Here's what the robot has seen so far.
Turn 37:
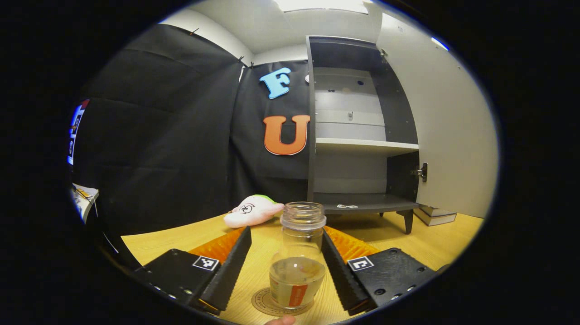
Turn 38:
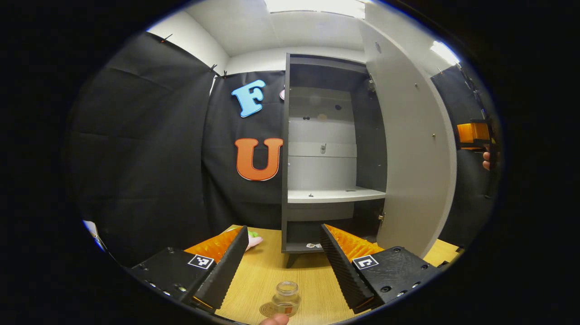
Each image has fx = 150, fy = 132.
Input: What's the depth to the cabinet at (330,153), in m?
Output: about 0.649 metres
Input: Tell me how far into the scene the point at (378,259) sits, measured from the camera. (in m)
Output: about 0.060 metres
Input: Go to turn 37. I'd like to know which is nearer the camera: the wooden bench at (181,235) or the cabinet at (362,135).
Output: the wooden bench
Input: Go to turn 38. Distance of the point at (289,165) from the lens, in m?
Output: about 0.649 metres
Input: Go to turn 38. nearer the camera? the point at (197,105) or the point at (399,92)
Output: the point at (399,92)
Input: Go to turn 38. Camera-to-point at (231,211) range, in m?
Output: about 0.847 metres
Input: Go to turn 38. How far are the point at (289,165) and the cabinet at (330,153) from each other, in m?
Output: about 0.197 metres
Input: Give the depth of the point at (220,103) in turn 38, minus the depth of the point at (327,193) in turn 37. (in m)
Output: 0.264 metres
